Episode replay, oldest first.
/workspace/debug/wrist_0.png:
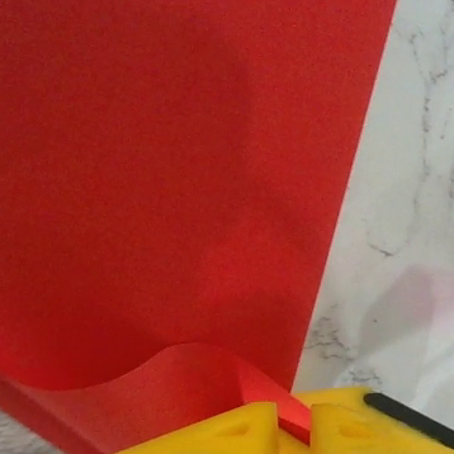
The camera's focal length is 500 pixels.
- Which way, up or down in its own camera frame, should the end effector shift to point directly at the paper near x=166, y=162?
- Up
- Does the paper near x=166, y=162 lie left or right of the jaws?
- Left
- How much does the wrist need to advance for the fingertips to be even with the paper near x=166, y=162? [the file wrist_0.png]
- Roughly 3.4 centimeters
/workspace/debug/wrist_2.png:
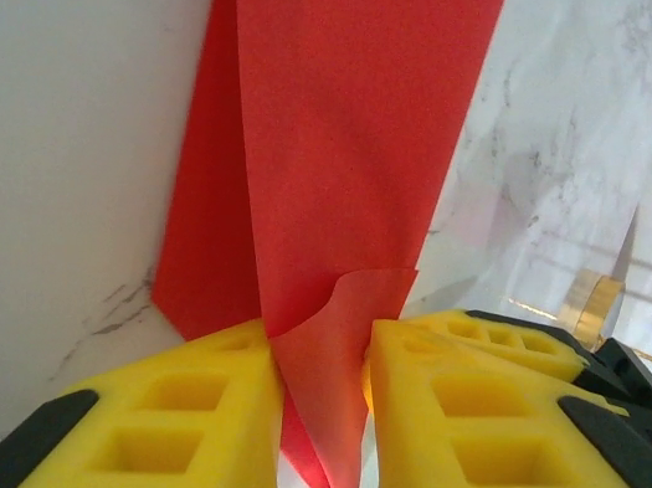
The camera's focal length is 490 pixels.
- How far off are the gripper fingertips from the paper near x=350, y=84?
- Roughly 5.6 centimeters
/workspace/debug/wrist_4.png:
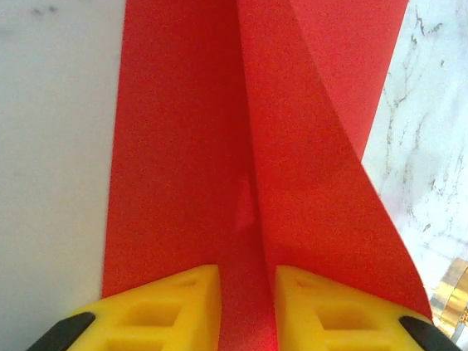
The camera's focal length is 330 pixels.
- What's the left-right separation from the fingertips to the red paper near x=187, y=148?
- Left 1.3 centimeters
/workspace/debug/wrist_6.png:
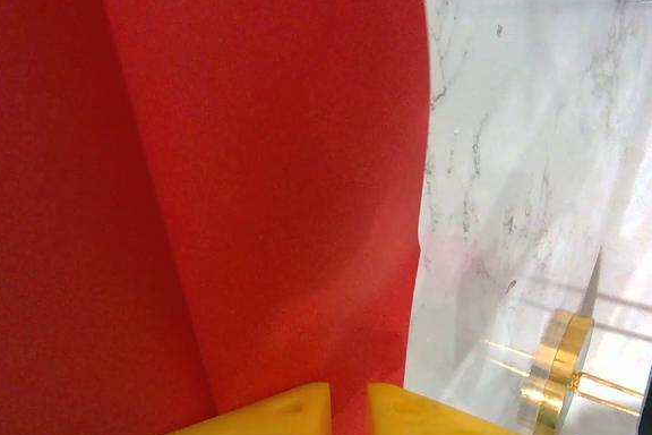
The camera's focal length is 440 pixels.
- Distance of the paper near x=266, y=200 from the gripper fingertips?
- Roughly 4.8 centimeters
